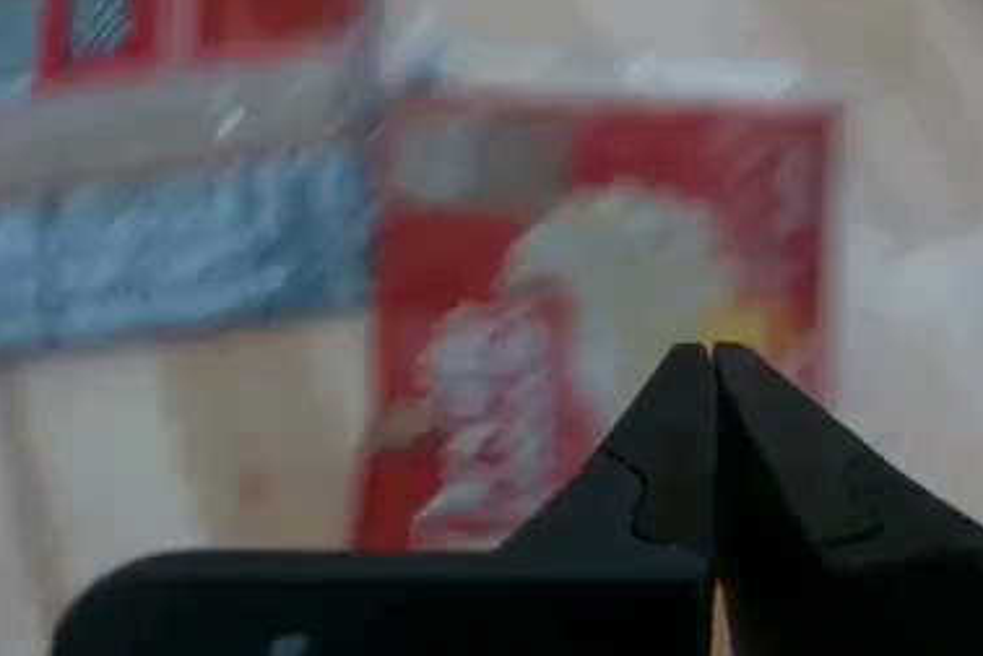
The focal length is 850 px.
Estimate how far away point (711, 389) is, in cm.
8.9
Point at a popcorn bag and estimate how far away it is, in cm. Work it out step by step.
Pixel: (604, 230)
Edge pixels: (377, 317), (827, 337)
Size in the image = √((827 - 377)² + (337 - 317)²) = 450 px
Physical size ≈ 10.8 cm
Depth = focal length · physical size / size in the image = 850 · 10.8 / 450 = 20.4 cm
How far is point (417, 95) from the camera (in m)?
0.22
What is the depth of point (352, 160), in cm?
21.5
